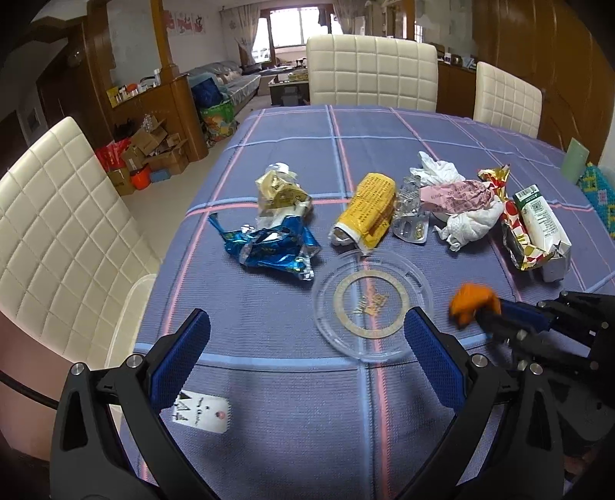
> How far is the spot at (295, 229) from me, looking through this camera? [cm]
Roughly 18.0 cm
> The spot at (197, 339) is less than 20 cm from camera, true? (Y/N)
Y
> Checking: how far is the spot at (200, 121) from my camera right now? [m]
Roughly 2.096 m
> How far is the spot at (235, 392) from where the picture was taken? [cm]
Roughly 12.8 cm
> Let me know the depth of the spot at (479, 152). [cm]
Roughly 33.2 cm
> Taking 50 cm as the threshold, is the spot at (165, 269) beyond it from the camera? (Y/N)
N
